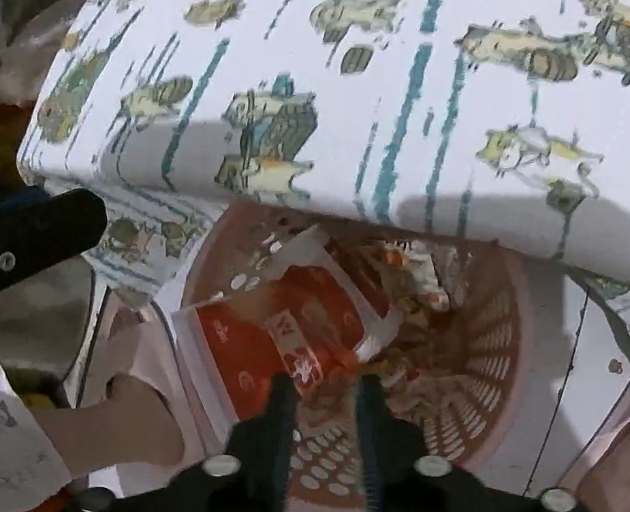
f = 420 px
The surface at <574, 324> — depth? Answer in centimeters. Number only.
39.5
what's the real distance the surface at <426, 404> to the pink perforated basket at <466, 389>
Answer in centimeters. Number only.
4.0
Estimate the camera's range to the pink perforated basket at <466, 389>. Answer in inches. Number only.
13.0
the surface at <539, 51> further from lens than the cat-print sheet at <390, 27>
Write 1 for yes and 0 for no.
0
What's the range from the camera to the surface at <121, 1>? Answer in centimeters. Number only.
25.9
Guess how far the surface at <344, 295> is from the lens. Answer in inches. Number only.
11.1
